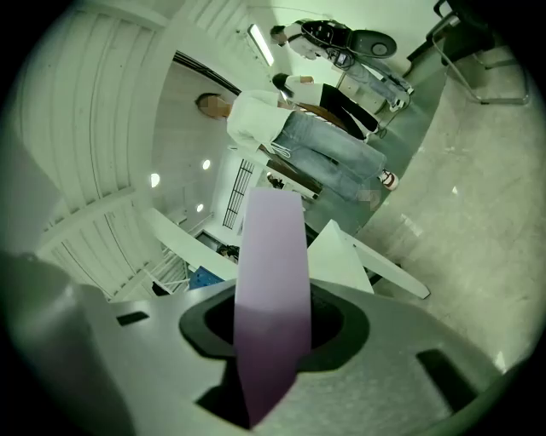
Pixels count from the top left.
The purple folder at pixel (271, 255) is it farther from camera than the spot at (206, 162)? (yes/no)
No.
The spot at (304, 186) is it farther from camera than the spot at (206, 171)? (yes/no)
No.
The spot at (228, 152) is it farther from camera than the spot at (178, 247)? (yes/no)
Yes.
